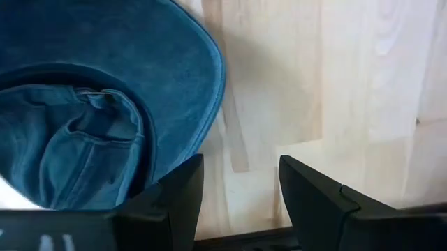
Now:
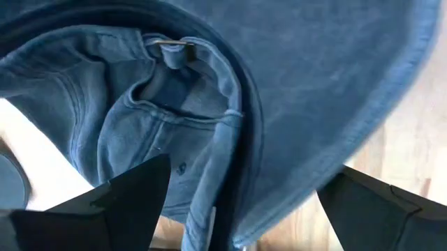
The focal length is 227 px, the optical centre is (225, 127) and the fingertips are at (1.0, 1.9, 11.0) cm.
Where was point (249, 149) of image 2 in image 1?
[150, 157]
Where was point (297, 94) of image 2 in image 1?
[173, 122]
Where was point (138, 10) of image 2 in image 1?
[71, 72]
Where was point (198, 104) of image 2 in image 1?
[120, 131]
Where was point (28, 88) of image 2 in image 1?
out of view
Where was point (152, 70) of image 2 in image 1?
[83, 110]
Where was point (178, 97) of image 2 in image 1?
[104, 127]
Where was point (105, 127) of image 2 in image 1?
[46, 153]
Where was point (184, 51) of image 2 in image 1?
[105, 98]
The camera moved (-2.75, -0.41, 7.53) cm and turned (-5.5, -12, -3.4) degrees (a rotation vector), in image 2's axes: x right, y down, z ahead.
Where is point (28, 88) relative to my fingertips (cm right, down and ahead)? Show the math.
In image 1: out of view, so can't triangulate
Estimated depth ≈ 13.4 cm
Right of the camera ≈ -11.8 cm
Down from the camera ≈ -2.4 cm
From the fingertips = (right, down, depth) - fingertips = (-11.8, -2.4, 13.4) - (1.0, 1.9, 11.0) = (-12.8, -4.3, 2.4) cm
Between the fingers? no
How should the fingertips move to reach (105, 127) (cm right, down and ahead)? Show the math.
In image 1: (46, 153)
Lens distortion: small, but the point shifts too little to triangulate reliably
Estimated depth ≈ 13.6 cm
Right of the camera = (x - centre x) · depth / focal length = (105 - 225) · 13.6 / 227 = -7.2 cm
Down from the camera = (y - centre y) · depth / focal length = (127 - 127) · 13.6 / 227 = 0.0 cm
From the fingertips = (right, down, depth) - fingertips = (-7.2, 0.0, 13.6) - (1.0, 1.9, 11.0) = (-8.2, -1.9, 2.6) cm
Between the fingers? no
